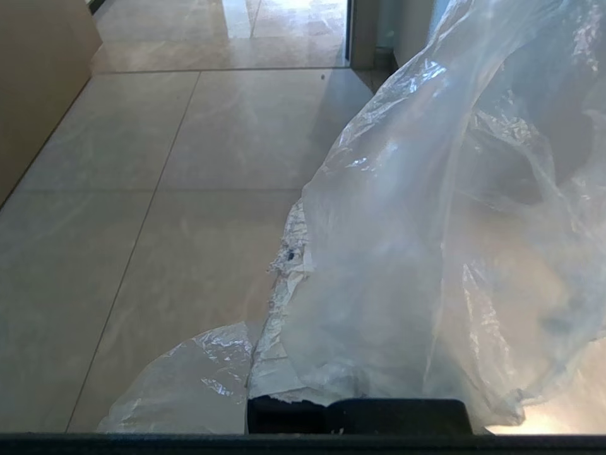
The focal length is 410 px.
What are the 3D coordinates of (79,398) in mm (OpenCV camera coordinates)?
(-412, 315, 744)

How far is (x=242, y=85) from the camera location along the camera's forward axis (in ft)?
4.65

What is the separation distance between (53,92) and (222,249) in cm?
83.0

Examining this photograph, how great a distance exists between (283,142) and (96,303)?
656 millimetres

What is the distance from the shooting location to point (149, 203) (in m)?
1.06

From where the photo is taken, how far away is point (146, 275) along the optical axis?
3.006 ft

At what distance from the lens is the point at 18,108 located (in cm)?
112.7

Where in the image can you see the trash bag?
(462, 208)

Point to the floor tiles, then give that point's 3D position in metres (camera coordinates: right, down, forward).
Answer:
(191,253), at (-0.260, 0.060, 0.952)

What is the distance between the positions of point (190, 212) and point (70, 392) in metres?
0.47

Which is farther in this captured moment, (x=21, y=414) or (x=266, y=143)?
(x=266, y=143)

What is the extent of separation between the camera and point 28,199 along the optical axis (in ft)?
3.57

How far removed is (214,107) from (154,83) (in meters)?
0.29

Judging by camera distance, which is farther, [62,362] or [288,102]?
[288,102]

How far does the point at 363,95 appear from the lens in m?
1.35

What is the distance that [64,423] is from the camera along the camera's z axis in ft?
2.33

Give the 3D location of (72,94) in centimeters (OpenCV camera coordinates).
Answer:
(-78.3, -45.1, 137.2)

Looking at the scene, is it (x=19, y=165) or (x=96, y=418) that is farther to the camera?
(x=19, y=165)

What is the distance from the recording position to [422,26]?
3.344 ft
